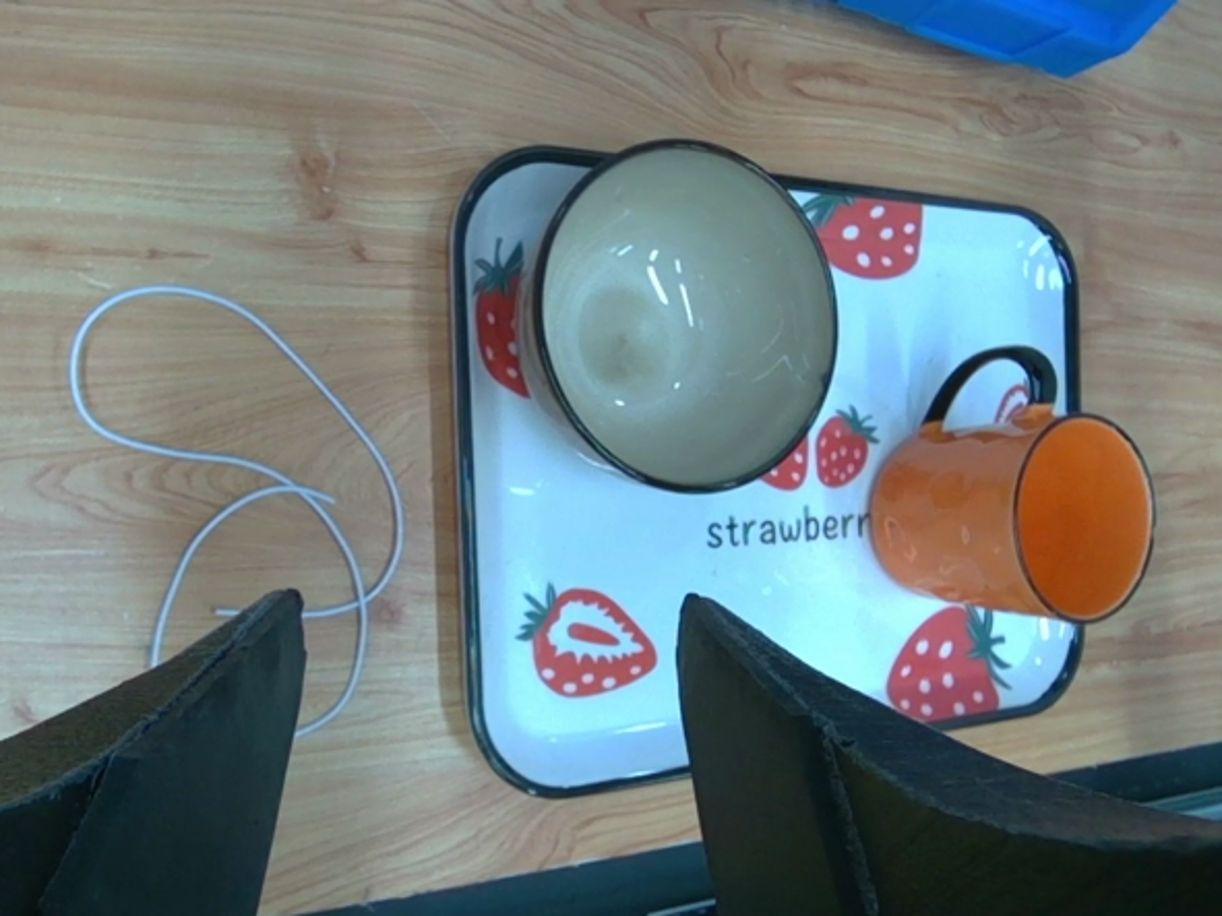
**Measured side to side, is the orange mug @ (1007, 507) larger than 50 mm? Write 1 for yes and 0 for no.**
1

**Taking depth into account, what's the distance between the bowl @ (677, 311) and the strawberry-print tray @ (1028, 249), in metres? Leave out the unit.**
0.233

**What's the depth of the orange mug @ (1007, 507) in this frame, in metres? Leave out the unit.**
0.363

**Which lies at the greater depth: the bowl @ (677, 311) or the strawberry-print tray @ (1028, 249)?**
strawberry-print tray

